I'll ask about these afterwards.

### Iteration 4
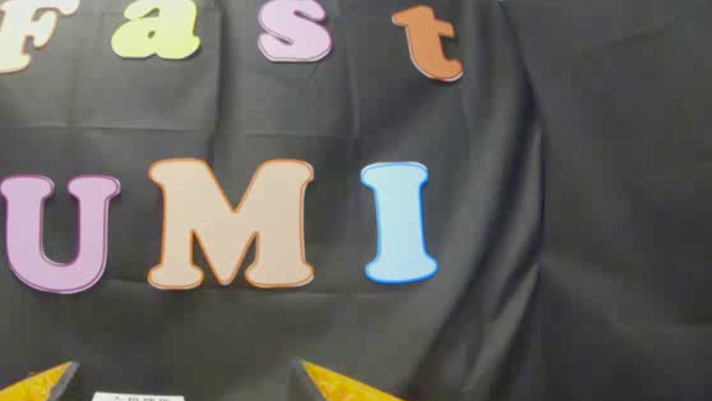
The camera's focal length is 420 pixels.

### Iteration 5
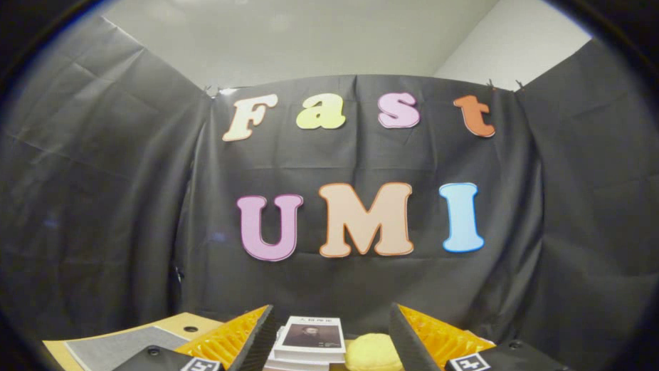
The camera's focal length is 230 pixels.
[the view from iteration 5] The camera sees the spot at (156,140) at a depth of 37 in.
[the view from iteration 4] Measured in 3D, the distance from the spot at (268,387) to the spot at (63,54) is 45 in.
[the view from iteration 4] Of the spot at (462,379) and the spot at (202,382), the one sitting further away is the spot at (462,379).
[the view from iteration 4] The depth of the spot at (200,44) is 39 in.
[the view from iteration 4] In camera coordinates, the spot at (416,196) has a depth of 41 in.
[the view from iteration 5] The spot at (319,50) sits 73 in from the camera.
